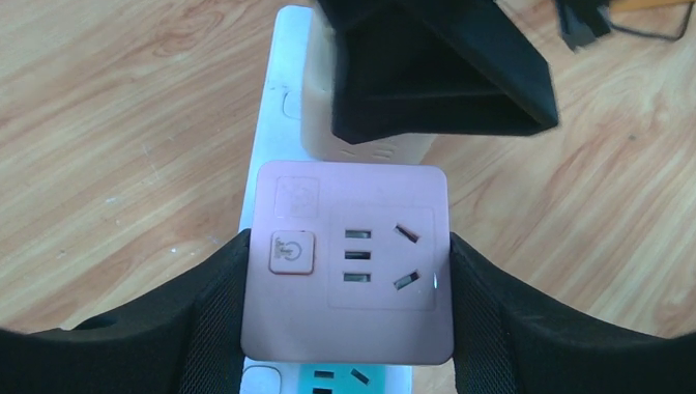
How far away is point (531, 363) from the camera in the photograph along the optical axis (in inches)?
2.92

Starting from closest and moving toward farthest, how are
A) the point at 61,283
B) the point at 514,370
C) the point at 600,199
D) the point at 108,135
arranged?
the point at 514,370 < the point at 61,283 < the point at 108,135 < the point at 600,199

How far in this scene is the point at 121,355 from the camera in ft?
0.201

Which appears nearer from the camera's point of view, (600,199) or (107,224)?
(107,224)

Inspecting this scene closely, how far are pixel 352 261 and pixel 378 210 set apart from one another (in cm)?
1.7

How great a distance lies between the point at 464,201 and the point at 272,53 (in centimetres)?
12.6

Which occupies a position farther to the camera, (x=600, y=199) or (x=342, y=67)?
(x=600, y=199)

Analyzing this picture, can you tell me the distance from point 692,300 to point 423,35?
0.233 m

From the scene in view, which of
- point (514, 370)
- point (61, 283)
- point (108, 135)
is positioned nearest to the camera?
point (514, 370)

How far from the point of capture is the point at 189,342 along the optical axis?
8.5 cm

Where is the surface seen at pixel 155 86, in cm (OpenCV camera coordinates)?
(-10.5, -6.0, 24.3)

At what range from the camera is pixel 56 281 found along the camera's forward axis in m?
0.204

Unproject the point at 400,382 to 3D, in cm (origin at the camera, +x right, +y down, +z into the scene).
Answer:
(2.0, 7.2, 17.4)

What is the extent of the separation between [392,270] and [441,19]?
2.77 inches

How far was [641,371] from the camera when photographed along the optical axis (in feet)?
0.153

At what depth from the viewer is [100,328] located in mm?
74

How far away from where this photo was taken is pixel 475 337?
0.109 metres

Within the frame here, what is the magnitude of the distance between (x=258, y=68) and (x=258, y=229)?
0.151 m

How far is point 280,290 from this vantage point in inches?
4.93

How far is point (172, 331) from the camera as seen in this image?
0.077 metres

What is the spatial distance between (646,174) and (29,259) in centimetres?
33.2

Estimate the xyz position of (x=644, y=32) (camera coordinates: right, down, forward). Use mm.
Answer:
(204, -113, 298)

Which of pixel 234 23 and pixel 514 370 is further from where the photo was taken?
pixel 234 23
